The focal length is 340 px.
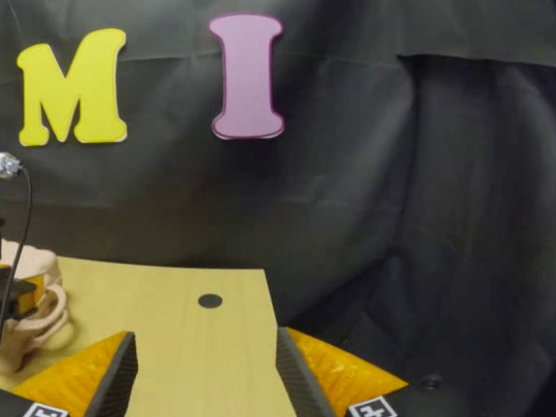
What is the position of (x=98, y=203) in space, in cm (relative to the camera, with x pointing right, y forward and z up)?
(-44.1, 75.4, 1.8)

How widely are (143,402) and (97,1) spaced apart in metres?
0.993

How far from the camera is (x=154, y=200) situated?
76.3 cm

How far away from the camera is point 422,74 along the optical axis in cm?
79.4

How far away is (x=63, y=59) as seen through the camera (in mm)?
644

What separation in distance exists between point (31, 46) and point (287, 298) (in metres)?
1.071

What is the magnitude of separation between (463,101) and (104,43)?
2.842 ft

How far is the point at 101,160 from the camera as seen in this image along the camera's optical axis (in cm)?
72.2

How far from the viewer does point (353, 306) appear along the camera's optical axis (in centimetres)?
98.3

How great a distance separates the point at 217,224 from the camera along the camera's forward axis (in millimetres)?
814

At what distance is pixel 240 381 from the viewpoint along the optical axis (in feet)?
1.681

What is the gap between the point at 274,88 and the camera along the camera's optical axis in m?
0.706

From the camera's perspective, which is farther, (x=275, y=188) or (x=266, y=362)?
(x=275, y=188)

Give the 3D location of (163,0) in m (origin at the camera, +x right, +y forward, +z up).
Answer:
(-0.230, 0.618, 0.556)

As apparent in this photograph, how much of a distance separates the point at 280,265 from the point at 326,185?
261 mm

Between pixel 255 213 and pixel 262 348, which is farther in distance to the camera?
pixel 255 213
